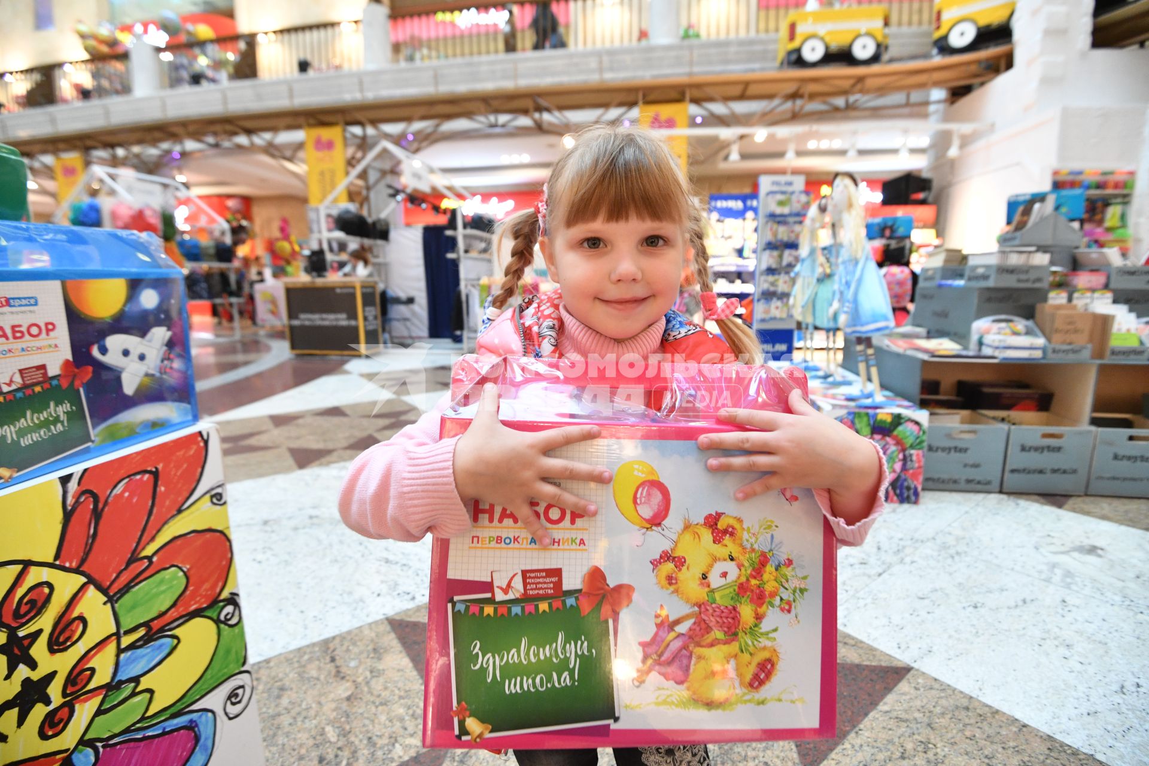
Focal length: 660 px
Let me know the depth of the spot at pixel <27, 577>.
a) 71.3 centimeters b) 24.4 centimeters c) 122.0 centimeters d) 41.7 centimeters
a) 71.3 centimeters
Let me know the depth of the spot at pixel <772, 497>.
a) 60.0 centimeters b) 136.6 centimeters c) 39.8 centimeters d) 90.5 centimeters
a) 60.0 centimeters
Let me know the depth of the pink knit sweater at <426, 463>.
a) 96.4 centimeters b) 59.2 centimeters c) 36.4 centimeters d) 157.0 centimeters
b) 59.2 centimeters
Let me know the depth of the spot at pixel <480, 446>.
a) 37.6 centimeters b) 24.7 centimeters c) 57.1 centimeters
c) 57.1 centimeters
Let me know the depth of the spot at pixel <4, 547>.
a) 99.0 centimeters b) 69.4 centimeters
b) 69.4 centimeters
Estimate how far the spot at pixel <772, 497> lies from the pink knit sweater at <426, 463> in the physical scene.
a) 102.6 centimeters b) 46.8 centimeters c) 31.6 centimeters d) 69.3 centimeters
c) 31.6 centimeters
